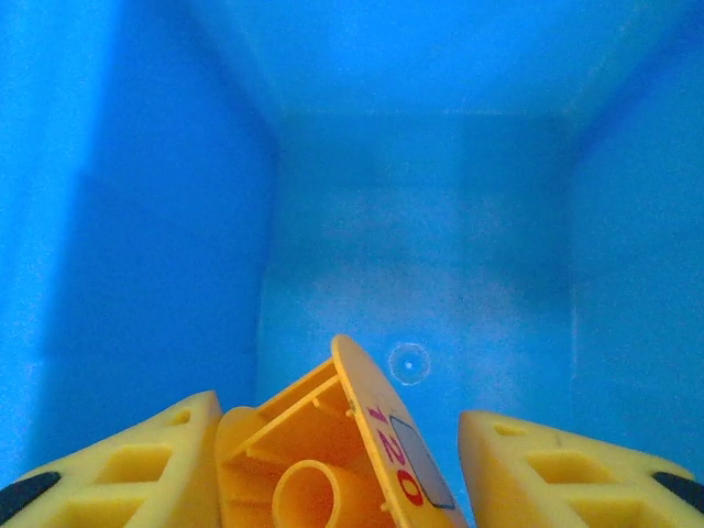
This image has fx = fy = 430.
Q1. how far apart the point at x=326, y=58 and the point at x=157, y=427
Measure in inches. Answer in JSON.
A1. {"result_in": 5.4}

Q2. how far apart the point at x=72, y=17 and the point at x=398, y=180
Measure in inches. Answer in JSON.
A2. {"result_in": 5.0}

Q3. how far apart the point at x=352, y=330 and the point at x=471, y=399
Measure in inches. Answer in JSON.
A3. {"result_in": 2.1}

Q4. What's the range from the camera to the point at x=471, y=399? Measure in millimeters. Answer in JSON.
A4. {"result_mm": 167}

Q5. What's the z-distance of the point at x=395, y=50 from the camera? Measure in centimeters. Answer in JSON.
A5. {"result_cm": 15.3}

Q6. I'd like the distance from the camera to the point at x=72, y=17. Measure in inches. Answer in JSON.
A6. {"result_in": 3.6}

